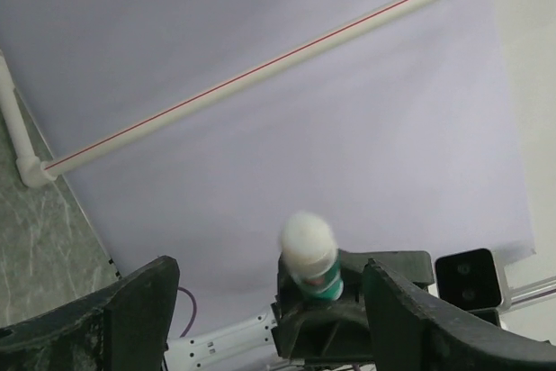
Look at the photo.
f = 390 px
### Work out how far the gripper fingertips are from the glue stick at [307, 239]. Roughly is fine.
3 centimetres

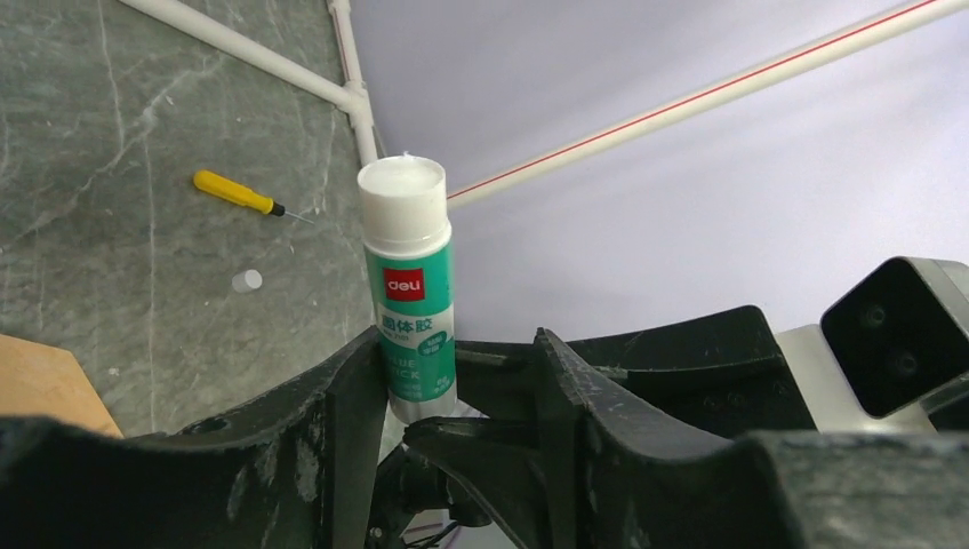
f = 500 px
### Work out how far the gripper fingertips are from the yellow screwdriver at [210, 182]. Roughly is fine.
44 centimetres

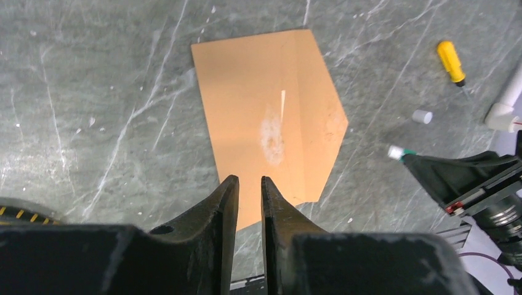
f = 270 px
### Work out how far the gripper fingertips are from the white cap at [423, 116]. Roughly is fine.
38 centimetres

